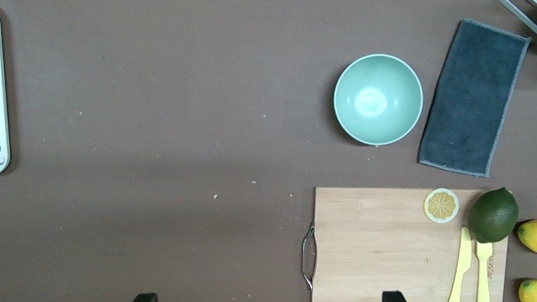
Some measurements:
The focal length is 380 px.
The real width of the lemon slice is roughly 5.9cm.
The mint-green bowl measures 13.2cm across.
